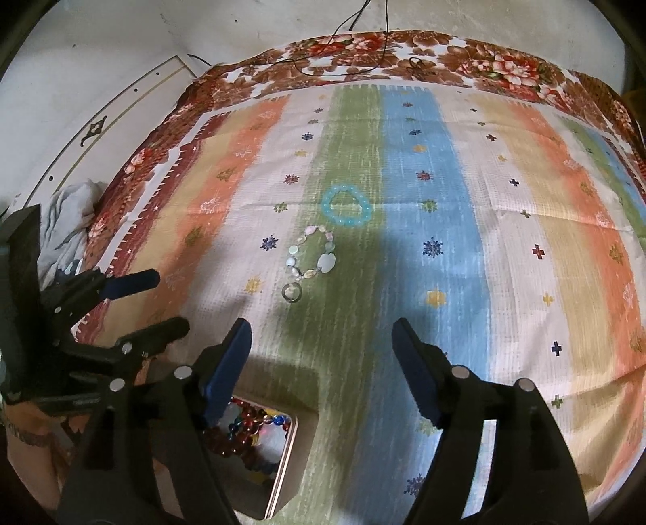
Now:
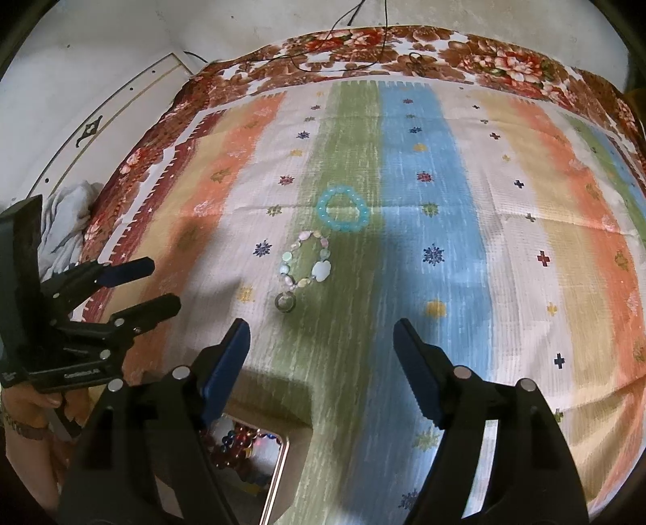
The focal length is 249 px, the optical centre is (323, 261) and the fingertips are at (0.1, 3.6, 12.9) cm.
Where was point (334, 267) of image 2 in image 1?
[339, 259]
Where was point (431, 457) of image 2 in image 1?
[433, 447]
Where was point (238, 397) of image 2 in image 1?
[244, 385]
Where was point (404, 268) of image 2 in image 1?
[405, 260]
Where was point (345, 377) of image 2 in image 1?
[350, 363]
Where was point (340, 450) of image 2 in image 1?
[345, 436]
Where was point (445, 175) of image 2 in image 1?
[444, 174]
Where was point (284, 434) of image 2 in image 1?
[293, 414]
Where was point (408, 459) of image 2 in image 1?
[413, 443]
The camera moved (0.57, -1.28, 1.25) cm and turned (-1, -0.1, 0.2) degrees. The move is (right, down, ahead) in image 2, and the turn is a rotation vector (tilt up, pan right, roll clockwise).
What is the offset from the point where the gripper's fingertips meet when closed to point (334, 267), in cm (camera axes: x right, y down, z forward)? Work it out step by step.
Match in image 1: (339, 259)
Lens distortion: small
With the camera's turn undone = (339, 259) rotated by (1, 0.1, -0.2) degrees = (339, 255)
Parallax in y = 255 − 267 = -12 px
Pixels from centre = 255 − 261 = -6 px
Depth = (focal length × move down − pixels from centre × move ahead) / parallax = (249 × (-1.28) − (-6) × 1.25) / (-12) = (-318.72 − (-7.5)) / (-12) = -311.22 / (-12) = 25.9 cm
Right of the camera = (x − centre x) × depth / focal length = (334 − 323) × 25.9 / 249 = 1.1 cm
Down from the camera = (y − centre y) × depth / focal length = (267 − 261) × 25.9 / 249 = 0.6 cm
Offset = (right, down, depth) − fingertips = (1.1, 0.6, 25.9) − (0.1, 3.6, 12.9) = (1.0, -3.0, 13.0) cm
If I closed now, would that point be between the fingertips? no
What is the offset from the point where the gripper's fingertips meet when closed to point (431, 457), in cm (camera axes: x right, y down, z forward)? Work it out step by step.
Match in image 1: (433, 447)
Lens distortion: too large to triangulate
Estimated depth ≈ 14.1 cm
Right of the camera ≈ 8.9 cm
Down from the camera ≈ 16.1 cm
Offset = (right, down, depth) − fingertips = (8.9, 16.1, 14.1) − (0.1, 3.6, 12.9) = (8.8, 12.5, 1.2) cm
If I closed now, would that point be between the fingertips? no
